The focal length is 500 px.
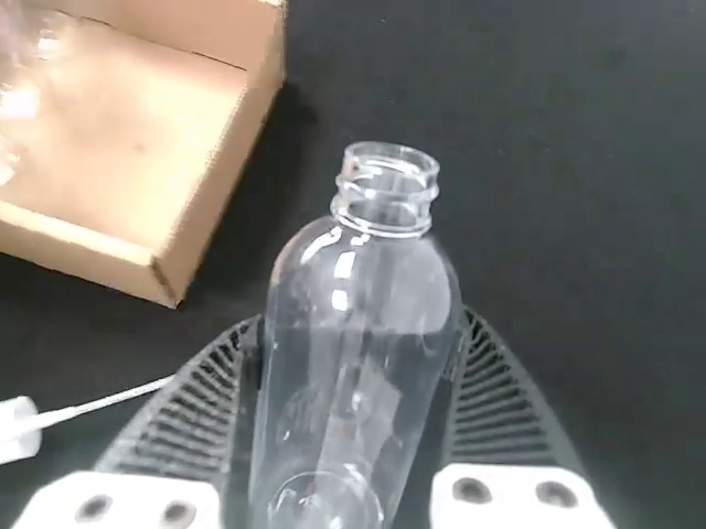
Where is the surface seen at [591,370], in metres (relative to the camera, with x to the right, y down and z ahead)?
(0.117, 0.054, 0.241)

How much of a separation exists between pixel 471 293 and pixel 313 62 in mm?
166

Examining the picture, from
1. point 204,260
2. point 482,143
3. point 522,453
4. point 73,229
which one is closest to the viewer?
point 522,453

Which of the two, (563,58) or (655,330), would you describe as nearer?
(655,330)

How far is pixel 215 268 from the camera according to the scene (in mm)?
239

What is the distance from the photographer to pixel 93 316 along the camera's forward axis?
224 mm

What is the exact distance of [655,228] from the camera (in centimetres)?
27.8

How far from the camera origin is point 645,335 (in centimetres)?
25.1

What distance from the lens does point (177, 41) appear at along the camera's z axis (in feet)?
0.953

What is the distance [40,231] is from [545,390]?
22.2 cm

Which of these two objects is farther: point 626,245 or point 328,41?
point 328,41

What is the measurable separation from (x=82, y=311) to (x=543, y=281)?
221 millimetres

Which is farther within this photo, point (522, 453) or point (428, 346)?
point (428, 346)

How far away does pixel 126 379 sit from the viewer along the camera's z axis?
21.5 centimetres

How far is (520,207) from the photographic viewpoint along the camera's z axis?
27.3 cm

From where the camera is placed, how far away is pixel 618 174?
0.290 m

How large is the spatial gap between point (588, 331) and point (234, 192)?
0.191 metres

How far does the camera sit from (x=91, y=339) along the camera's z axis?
0.220 meters

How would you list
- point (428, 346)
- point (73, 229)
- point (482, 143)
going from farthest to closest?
1. point (482, 143)
2. point (73, 229)
3. point (428, 346)

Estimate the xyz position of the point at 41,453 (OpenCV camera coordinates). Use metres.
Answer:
(-0.122, 0.078, 0.201)

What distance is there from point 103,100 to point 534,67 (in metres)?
0.259

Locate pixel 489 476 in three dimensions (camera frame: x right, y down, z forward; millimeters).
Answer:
(25, 39, 89)
